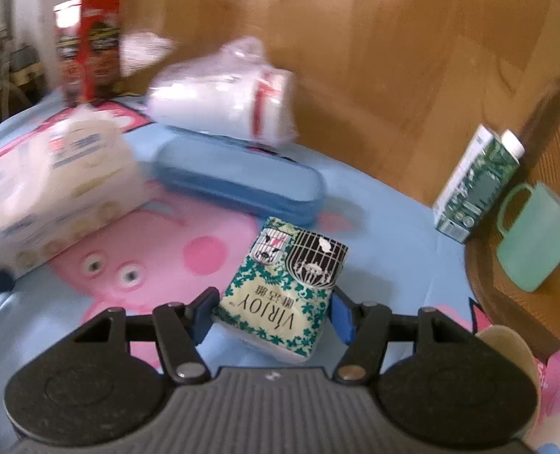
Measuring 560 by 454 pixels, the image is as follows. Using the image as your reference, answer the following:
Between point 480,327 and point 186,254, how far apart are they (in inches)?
8.64

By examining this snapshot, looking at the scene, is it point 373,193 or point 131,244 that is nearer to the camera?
point 131,244

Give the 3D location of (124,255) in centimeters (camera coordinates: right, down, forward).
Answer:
(-9.9, 1.8, 15.3)

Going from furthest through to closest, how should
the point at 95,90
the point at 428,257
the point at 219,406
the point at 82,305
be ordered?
the point at 95,90 > the point at 428,257 > the point at 82,305 > the point at 219,406

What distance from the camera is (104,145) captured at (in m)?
0.148

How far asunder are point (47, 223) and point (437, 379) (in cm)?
21.0

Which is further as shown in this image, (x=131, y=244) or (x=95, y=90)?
(x=95, y=90)

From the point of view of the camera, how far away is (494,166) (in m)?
0.195

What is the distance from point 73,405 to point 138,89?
1.399 feet

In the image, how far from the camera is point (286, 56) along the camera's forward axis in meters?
0.297

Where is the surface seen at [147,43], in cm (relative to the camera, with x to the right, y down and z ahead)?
(-23.3, -32.9, 36.0)

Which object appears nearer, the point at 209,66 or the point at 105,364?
the point at 105,364

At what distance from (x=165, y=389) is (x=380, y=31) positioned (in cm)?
33.9

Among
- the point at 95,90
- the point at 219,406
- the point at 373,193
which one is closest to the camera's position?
the point at 219,406

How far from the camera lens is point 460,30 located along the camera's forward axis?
0.177m

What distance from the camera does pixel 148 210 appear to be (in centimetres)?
18.0

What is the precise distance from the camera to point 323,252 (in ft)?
0.402

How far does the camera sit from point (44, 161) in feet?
0.389

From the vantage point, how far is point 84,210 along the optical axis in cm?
15.0

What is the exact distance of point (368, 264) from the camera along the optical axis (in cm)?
17.9

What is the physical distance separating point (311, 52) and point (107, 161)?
0.269 m

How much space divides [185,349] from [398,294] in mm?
147

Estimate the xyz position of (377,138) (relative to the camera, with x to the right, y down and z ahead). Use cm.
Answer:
(12.1, -11.0, 31.1)
